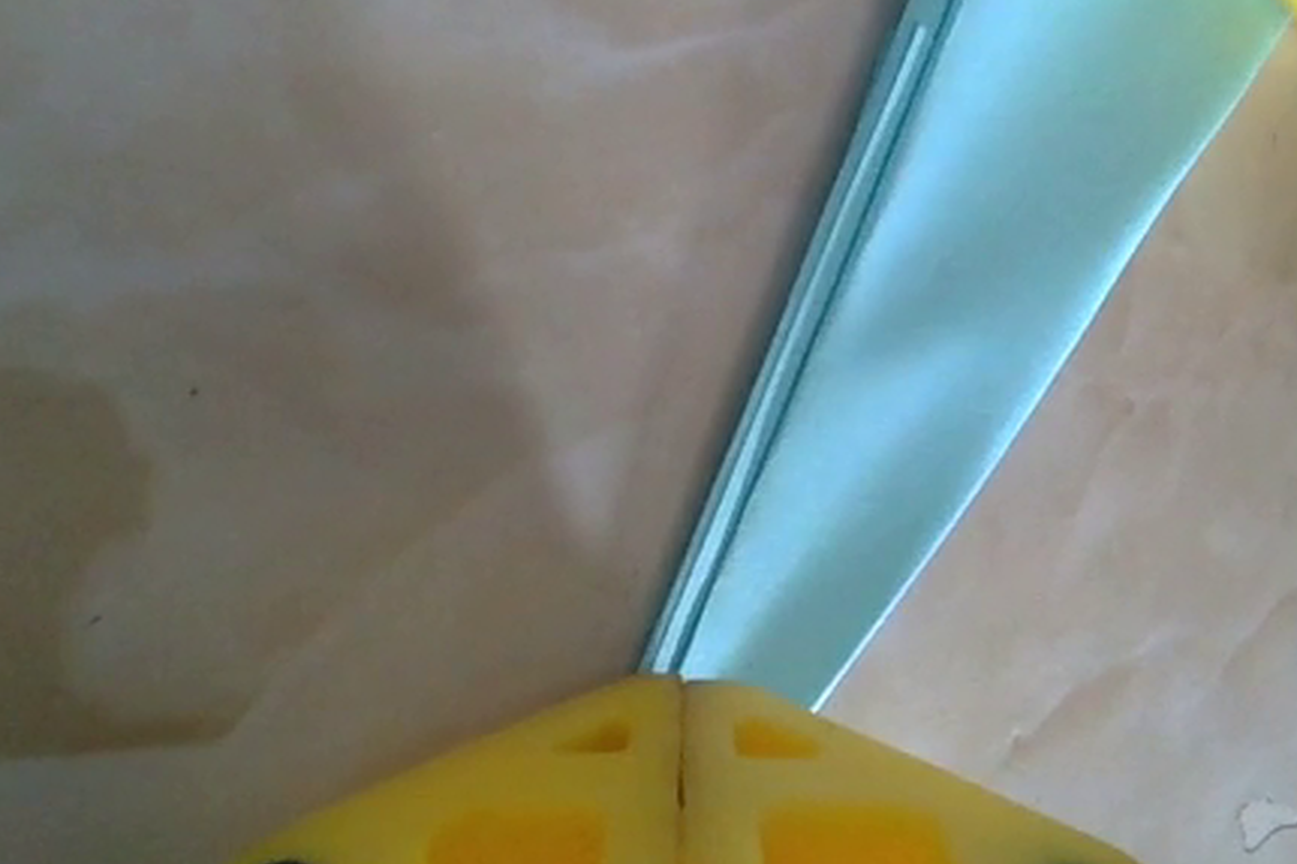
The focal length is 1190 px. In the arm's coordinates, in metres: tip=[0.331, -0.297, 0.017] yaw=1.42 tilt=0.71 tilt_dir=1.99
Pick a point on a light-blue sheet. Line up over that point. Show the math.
Light-blue sheet: at (1084, 37)
Going straight down, the gripper lands at: (661, 730)
Gap right in the image ~ 0.048 m
Gap up in the image ~ 0.059 m
Image right, in the arm's axes = (cos(yaw), sin(yaw)) = (cos(1.42), sin(1.42)) = (0.150, 0.989)
Image up, in the arm's axes = (-sin(yaw), cos(yaw)) = (-0.989, 0.150)
Move = gap right * image right + gap up * image up = 0.048 * (0.150, 0.989) + 0.059 * (-0.989, 0.150) = (-0.051, 0.056) m
New position = tip + move = (0.331, -0.297) + (-0.051, 0.056) = (0.280, -0.241) m
Length of the move = sqrt((-0.051)**2 + 0.056**2) = 0.076 m
Lined up to begin with (within 0.02 m)? 0.076 >= 0.02, so no
